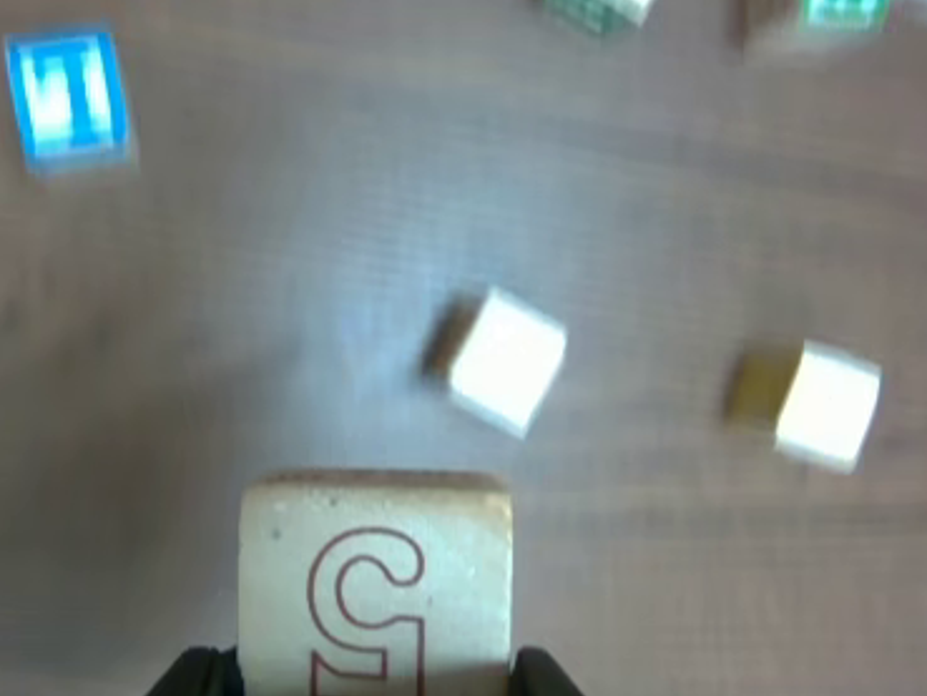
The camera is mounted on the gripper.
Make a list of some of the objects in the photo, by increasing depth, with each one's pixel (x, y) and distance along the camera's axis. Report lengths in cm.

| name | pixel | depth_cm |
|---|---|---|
| blue block | [66, 84] | 23.5 |
| white block | [508, 358] | 26.4 |
| white block | [827, 413] | 27.8 |

